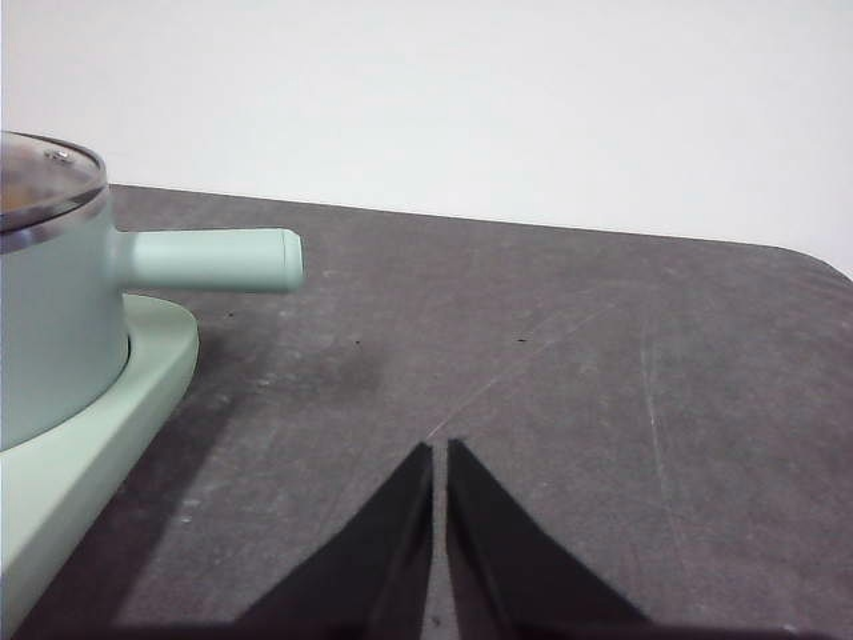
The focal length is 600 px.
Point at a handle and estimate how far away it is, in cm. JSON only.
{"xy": [213, 260], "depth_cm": 28.1}
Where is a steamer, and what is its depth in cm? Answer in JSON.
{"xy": [47, 320], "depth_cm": 23.6}
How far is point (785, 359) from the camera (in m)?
0.48
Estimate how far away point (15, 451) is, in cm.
23.8
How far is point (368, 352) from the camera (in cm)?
43.7
